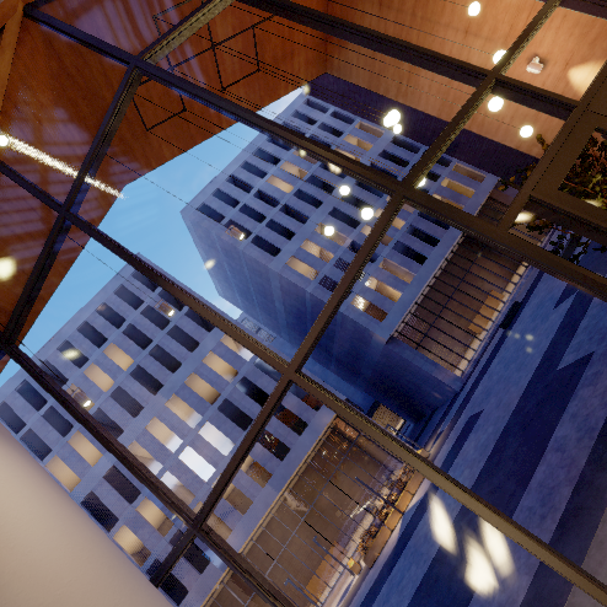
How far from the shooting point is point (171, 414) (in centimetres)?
2672

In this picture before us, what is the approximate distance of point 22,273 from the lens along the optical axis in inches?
291

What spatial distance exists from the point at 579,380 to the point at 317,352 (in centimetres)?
3115

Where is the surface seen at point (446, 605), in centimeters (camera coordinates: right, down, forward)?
(359, 764, 986)

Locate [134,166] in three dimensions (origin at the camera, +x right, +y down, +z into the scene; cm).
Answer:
(-409, -328, 938)

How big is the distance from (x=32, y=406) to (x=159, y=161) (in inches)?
1176

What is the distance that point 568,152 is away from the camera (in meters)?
4.26

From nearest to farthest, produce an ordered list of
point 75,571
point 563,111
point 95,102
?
point 75,571 → point 563,111 → point 95,102

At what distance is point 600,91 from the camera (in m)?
4.65

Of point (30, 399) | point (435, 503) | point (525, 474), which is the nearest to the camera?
point (525, 474)

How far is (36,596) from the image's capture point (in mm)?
2903

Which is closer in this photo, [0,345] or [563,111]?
[563,111]

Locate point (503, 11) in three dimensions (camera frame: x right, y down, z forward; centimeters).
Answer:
(370, -543, 784)

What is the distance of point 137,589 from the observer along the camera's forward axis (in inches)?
128

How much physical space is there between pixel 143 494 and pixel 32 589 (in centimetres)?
2529

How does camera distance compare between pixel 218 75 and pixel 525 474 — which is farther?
pixel 525 474

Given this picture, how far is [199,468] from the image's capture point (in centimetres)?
3122

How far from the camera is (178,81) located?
196 inches

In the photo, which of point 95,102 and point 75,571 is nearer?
point 75,571

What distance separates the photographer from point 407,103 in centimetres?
1043

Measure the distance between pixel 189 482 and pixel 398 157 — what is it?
112ft

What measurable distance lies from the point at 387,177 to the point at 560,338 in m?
14.1

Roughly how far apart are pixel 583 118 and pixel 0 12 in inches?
307
